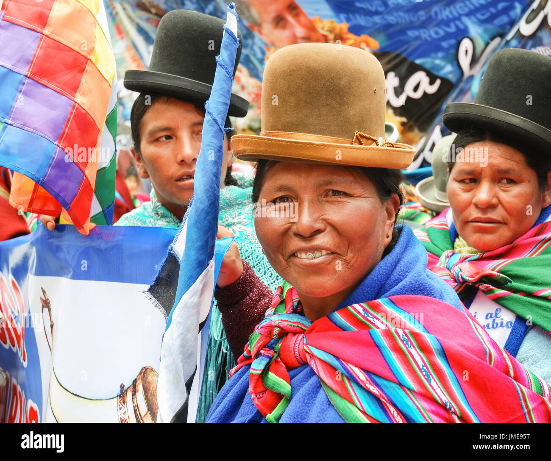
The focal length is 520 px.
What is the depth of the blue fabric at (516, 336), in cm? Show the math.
Endpoints: (524, 319), (508, 352)
True size ≈ 15.0 cm
Size in the image = √((524 − 508)² + (352 − 319)²) = 37 px
Depth = focal length × true size ÷ size in the image = 520 × 15.0 ÷ 37 = 210.8 cm
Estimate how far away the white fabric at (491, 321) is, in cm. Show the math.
Endpoints: (470, 304), (510, 331)
True size ≈ 20.8 cm
Size in the image = √((510 − 470)² + (331 − 304)²) = 48 px
Depth = focal length × true size ÷ size in the image = 520 × 20.8 ÷ 48 = 225.3 cm
